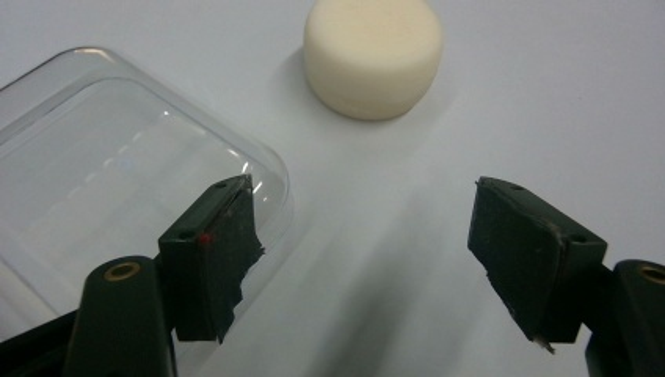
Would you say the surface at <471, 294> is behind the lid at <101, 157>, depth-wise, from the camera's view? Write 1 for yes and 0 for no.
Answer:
0
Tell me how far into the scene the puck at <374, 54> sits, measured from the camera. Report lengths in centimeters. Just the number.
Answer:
14.2
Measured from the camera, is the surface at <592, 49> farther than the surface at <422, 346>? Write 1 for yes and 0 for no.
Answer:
1
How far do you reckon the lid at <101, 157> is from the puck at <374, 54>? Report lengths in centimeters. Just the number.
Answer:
13.2
